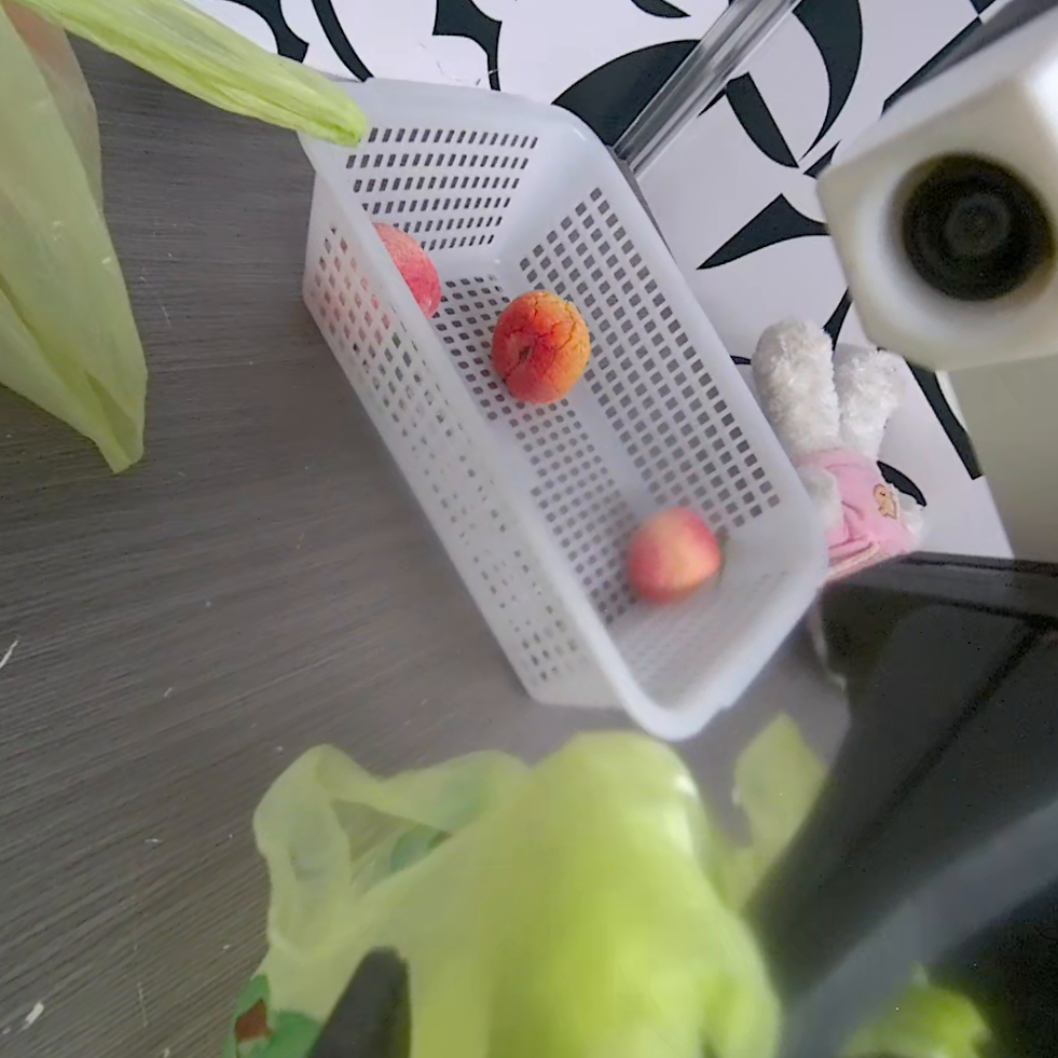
From the image, the width of the peach at x=538, y=338 is estimated at 2.5 in.
